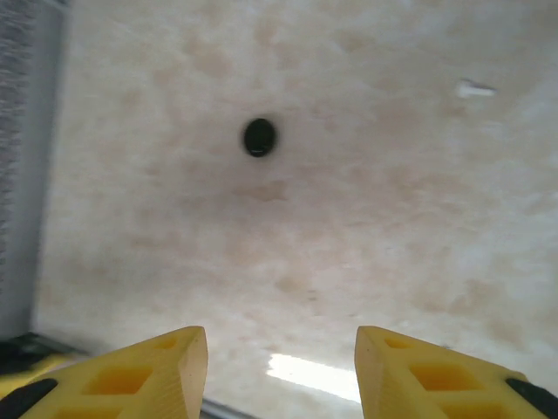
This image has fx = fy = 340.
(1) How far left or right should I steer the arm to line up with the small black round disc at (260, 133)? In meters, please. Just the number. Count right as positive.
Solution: -0.022
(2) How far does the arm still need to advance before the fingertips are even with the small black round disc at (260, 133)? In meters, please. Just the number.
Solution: 0.356
